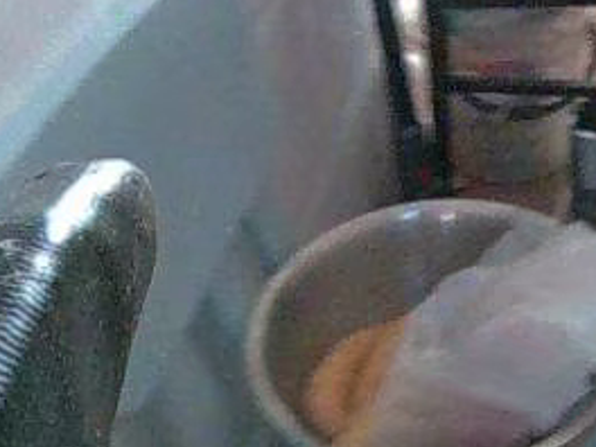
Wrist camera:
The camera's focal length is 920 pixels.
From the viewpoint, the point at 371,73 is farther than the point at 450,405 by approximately 19.3 inches.
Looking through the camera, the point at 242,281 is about 28.7 inches away.
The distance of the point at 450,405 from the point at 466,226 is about 7.4 inches.
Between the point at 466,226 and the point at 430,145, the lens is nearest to the point at 466,226.
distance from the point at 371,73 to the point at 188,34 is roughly 20.2 inches
